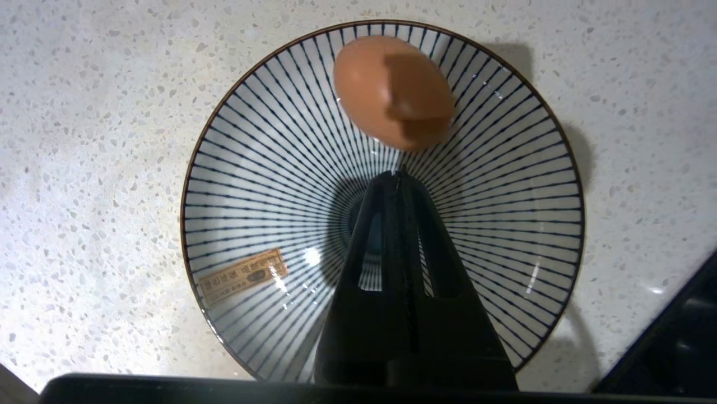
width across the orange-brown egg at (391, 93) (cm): 4.1
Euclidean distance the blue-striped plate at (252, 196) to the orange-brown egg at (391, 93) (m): 0.085
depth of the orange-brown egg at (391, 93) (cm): 15.0
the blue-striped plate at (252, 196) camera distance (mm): 181
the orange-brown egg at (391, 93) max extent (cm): 5.8
